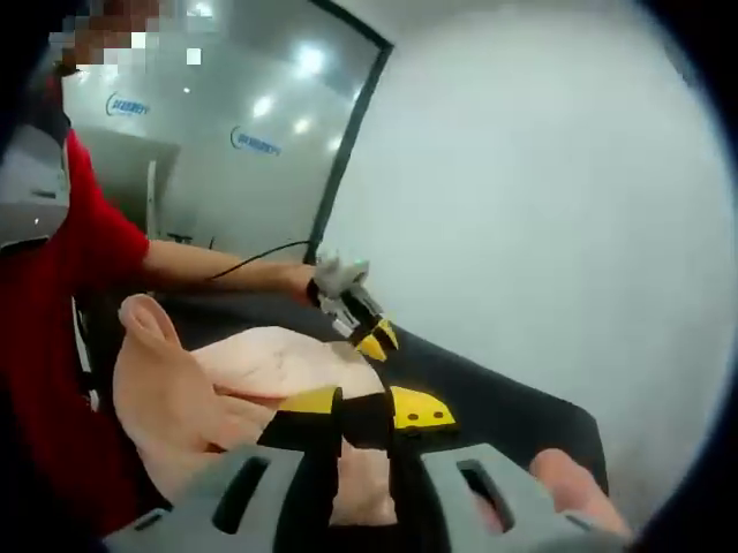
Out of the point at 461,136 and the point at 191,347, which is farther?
the point at 461,136

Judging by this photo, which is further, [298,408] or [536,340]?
[536,340]

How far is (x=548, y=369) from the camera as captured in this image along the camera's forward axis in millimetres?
445

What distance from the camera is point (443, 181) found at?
750 millimetres

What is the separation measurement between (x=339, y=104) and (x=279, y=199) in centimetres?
60.6

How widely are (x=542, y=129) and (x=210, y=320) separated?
980mm

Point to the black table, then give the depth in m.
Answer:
[507, 403], 0.366 m

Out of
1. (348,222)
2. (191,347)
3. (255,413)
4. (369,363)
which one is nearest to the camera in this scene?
(255,413)

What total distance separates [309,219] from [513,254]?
0.925 metres

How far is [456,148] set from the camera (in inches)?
28.43

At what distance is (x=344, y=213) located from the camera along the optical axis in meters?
1.101

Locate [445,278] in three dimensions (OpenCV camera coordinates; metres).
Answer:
(0.234, 0.007, 0.707)

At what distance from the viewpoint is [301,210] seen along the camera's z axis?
111.1 centimetres

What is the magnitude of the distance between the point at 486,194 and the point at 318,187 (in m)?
0.798

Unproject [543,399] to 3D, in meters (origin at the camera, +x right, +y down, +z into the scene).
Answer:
(0.405, 0.285, 0.397)

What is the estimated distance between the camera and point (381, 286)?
0.889 meters

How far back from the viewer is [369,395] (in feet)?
1.034

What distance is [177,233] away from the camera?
0.742 m

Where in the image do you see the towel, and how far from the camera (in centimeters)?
(248, 386), 22.5 centimeters
